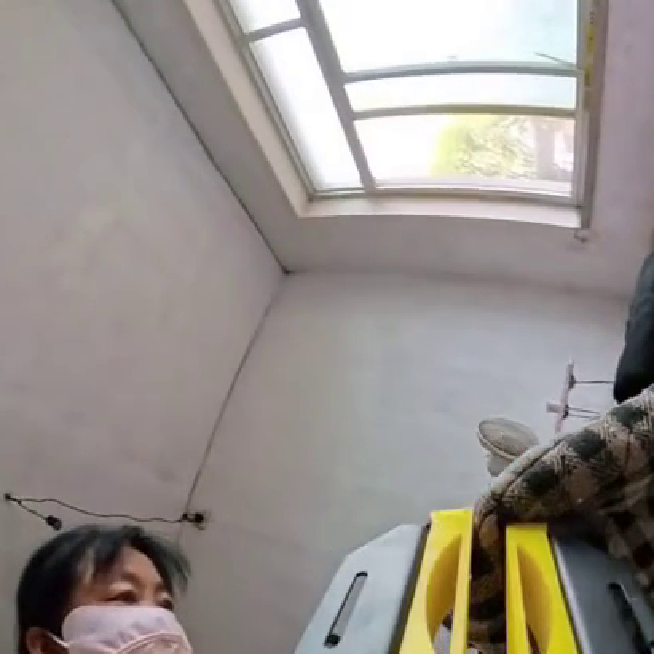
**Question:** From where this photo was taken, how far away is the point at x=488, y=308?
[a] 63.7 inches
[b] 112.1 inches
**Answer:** [b] 112.1 inches

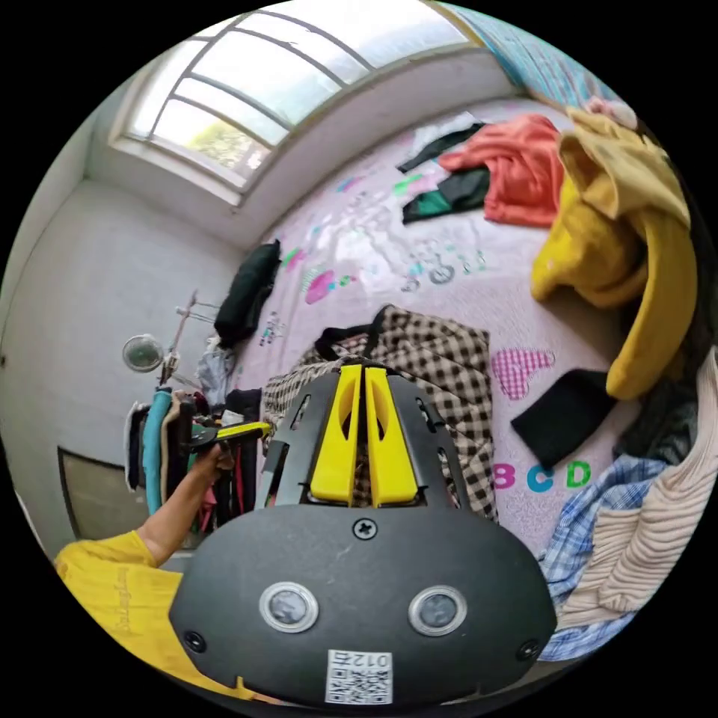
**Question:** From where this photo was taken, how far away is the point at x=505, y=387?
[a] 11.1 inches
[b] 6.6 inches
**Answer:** [a] 11.1 inches

